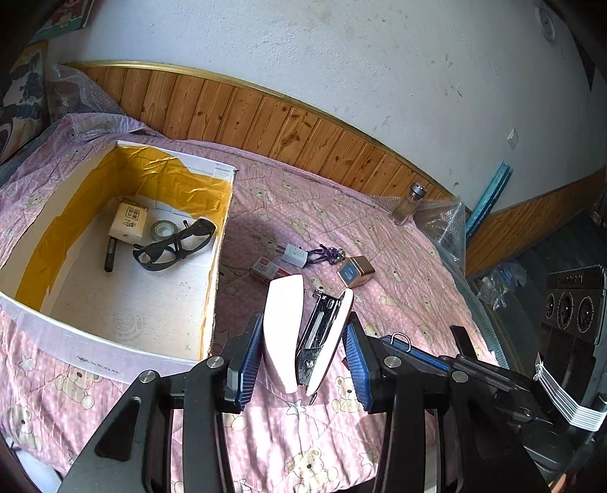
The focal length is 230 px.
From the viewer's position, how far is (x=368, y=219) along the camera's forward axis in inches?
29.69

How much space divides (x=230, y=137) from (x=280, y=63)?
10.89 inches

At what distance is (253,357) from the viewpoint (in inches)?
3.52

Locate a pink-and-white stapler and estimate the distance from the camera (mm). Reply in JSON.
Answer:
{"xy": [285, 334], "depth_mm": 101}

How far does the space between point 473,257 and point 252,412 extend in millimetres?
1707

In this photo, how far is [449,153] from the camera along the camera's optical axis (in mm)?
765

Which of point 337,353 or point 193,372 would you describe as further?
point 337,353

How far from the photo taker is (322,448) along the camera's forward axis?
0.211 meters

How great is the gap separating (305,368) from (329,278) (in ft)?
1.151

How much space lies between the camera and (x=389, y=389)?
0.219 feet

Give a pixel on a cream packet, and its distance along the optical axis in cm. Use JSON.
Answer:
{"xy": [129, 222], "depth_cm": 27.5}

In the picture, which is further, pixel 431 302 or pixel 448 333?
pixel 431 302

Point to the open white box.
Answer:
[95, 341]

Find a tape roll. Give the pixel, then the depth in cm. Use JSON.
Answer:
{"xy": [164, 230], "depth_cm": 33.1}

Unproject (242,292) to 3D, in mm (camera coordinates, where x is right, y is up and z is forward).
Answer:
(-90, -53, 333)

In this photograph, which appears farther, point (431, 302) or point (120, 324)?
point (431, 302)

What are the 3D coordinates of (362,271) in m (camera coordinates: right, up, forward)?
(0.112, -0.027, 0.433)

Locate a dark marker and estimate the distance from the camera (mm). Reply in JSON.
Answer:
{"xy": [111, 258], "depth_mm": 244}

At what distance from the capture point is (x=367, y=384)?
6.9cm

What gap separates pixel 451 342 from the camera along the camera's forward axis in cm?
47.9

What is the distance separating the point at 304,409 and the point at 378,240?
537 mm

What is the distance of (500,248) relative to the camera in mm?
1337
